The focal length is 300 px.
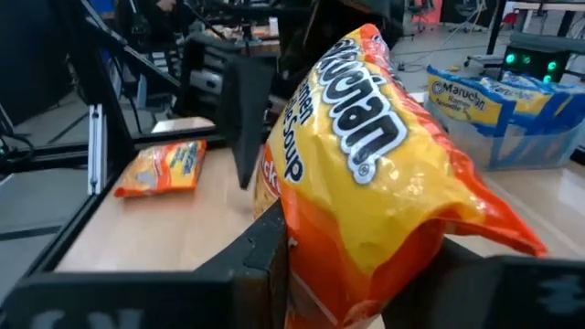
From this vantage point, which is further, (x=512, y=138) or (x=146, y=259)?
(x=512, y=138)

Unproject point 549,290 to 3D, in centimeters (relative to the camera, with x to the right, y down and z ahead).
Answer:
(3.1, 1.5, 3.5)

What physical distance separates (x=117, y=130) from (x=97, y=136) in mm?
36

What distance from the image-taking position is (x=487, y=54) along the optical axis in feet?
11.478

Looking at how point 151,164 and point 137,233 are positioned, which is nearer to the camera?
point 137,233

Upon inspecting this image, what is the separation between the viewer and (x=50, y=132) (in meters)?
2.780

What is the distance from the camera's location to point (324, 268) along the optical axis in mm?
75

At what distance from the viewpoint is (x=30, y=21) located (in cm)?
298.6

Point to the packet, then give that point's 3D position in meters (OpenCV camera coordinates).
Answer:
[366, 174], at (0.017, 0.002, 0.070)

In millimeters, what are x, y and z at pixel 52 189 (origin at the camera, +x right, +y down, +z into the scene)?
(-1552, 161, 1900)

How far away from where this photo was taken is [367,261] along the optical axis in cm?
6.6

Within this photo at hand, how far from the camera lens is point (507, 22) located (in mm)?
3607

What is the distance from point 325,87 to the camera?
0.325 feet

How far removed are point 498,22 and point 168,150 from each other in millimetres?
4270

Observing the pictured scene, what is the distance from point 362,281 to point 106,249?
0.370m

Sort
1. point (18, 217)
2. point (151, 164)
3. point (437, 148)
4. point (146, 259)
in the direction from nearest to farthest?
point (437, 148)
point (146, 259)
point (151, 164)
point (18, 217)

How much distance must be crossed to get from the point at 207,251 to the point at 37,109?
382.9 centimetres

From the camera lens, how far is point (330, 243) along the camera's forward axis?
0.240ft
